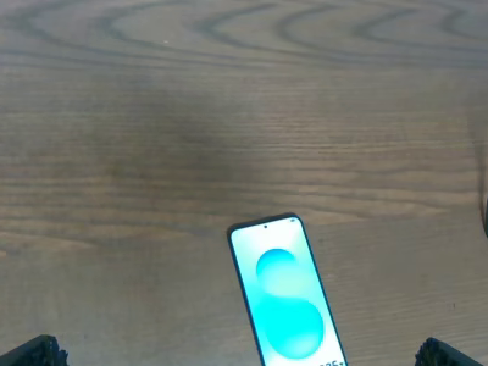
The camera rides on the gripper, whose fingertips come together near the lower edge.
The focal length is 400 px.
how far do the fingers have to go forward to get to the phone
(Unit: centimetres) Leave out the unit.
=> 21.1
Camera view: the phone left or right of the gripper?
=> right
